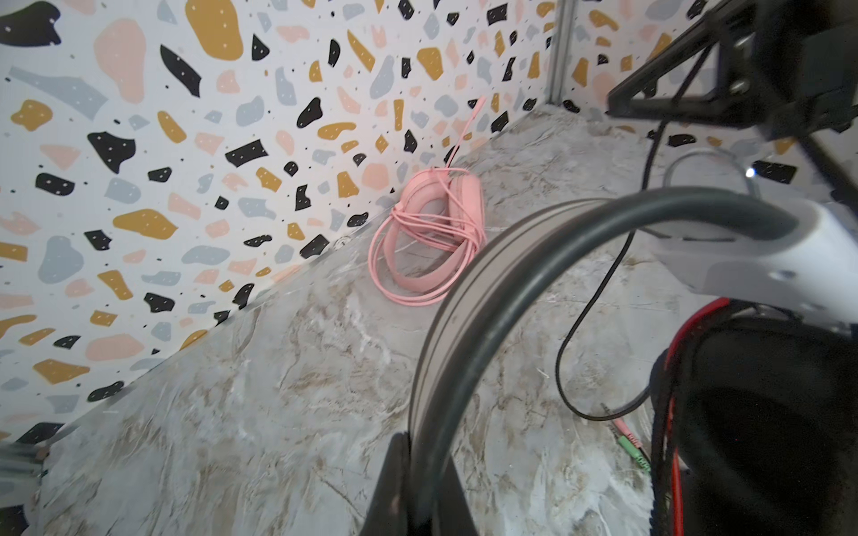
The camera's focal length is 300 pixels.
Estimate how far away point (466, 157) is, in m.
0.675
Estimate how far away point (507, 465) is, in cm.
33.6
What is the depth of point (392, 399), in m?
0.399
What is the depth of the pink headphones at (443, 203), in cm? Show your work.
Physical size ~ 15.3 cm
Opposite edges: (411, 178), (486, 236)
Apparent size = sqrt((486 - 411)**2 + (236 - 178)**2) = 95 px
Depth = focal length * physical size / apparent size = 300 * 15.3 / 95 = 48.3 cm
